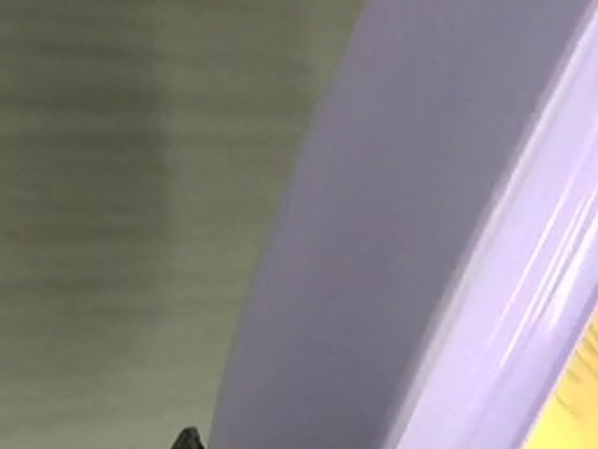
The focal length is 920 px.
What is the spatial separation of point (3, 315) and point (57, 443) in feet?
0.16

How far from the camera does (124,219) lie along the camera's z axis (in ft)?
1.11

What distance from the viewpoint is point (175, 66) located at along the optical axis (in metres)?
0.36

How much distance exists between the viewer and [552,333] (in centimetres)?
22.2

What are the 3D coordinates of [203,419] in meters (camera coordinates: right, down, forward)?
(-0.037, 0.076, 0.347)

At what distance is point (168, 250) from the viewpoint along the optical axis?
1.140 feet

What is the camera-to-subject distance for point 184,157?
0.35 m

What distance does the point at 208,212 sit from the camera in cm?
35.7

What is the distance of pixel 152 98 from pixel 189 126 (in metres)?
0.02

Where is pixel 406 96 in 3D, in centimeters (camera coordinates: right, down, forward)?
(0.9, -1.0, 7.7)

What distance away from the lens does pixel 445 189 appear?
7.4 cm

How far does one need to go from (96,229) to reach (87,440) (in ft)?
0.25

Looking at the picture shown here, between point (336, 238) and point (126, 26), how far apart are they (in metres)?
0.29

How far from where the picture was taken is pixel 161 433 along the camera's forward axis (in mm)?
338

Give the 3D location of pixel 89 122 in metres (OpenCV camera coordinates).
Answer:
(-0.076, -0.037, 0.337)

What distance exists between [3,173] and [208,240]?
81mm

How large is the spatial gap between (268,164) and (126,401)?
11.1 cm

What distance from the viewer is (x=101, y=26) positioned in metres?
0.34
